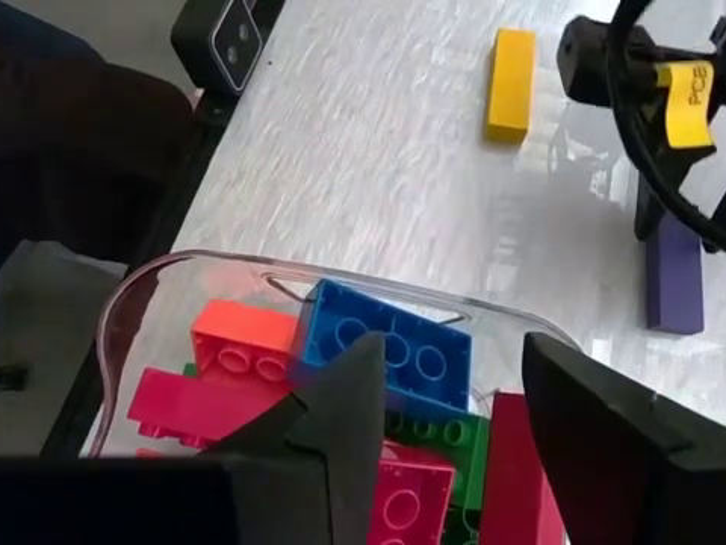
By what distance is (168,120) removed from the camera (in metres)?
0.576

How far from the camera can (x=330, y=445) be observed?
62 millimetres

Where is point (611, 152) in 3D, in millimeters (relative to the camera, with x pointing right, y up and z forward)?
(159, 77, 302)

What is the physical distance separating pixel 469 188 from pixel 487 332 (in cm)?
9.0

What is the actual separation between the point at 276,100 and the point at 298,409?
11.34 inches

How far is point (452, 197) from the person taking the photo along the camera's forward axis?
0.297 meters

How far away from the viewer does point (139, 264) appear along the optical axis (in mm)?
293

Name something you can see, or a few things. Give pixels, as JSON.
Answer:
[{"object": "clear tray", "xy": [130, 303]}]

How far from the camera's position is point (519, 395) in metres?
0.172

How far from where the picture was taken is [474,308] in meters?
0.276

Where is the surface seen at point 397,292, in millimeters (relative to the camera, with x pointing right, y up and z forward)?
(20, -12, 280)

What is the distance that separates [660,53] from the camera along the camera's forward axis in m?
0.192

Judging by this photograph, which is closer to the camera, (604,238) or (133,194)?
(604,238)

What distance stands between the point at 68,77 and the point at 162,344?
422 mm

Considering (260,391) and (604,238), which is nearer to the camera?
(260,391)

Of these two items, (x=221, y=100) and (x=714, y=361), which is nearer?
(x=714, y=361)

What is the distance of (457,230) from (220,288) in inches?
5.56

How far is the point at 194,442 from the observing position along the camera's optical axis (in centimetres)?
18.2
